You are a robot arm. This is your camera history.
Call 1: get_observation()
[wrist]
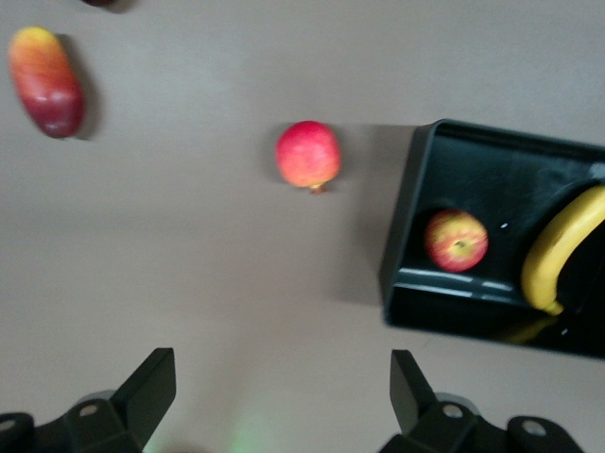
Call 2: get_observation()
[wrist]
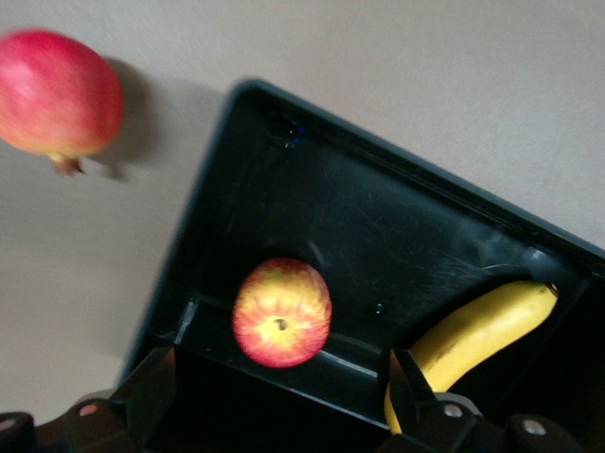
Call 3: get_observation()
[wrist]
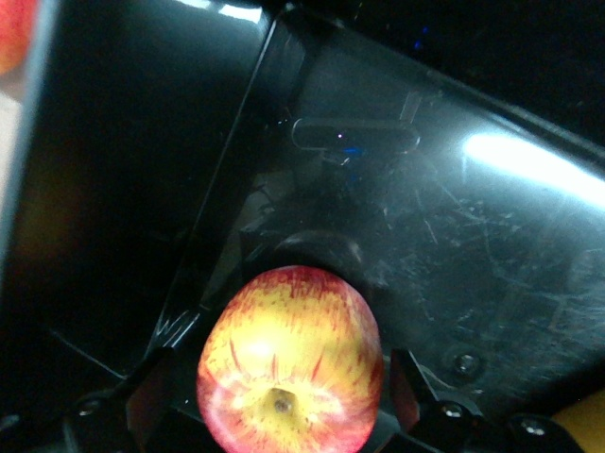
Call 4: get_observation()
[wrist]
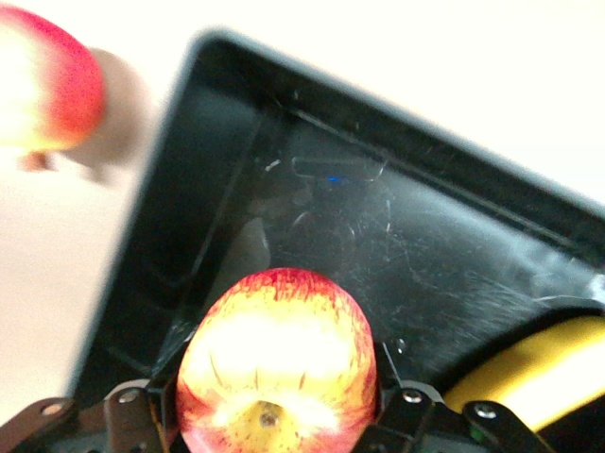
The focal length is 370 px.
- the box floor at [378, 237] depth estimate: 238 mm
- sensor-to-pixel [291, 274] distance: 141 mm
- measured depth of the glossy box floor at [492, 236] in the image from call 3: 160 mm
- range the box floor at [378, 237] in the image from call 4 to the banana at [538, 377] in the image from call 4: 120 mm
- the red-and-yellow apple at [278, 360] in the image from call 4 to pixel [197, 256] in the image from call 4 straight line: 158 mm
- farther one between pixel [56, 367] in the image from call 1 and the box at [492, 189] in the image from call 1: Pixel [56, 367] in the image from call 1
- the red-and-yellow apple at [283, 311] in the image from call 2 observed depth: 242 mm
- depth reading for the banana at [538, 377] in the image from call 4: 207 mm
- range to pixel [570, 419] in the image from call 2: 290 mm
